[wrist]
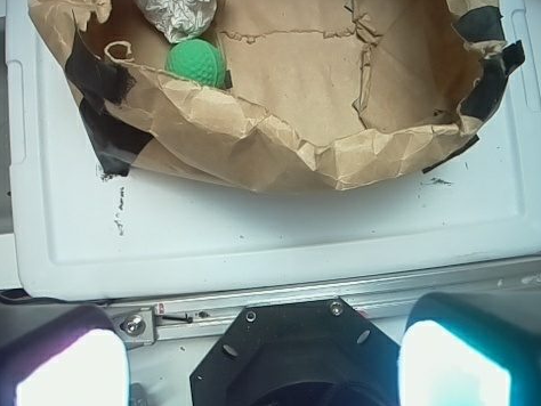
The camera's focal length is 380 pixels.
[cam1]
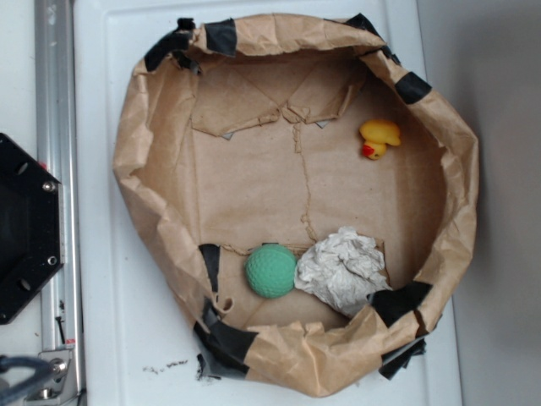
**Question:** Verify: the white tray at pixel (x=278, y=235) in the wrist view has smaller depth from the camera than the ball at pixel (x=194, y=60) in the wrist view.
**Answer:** No.

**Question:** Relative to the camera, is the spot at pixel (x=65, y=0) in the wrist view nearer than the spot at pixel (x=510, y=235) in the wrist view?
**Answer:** Yes.

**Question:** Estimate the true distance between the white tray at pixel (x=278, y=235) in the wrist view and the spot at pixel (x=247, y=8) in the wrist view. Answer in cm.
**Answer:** 17.8 centimeters.

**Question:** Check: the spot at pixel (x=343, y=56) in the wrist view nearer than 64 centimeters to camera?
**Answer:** Yes.

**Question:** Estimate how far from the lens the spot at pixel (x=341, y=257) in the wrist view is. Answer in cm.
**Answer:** 28.9 centimeters.

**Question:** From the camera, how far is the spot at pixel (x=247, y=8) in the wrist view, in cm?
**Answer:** 28.6 centimeters.

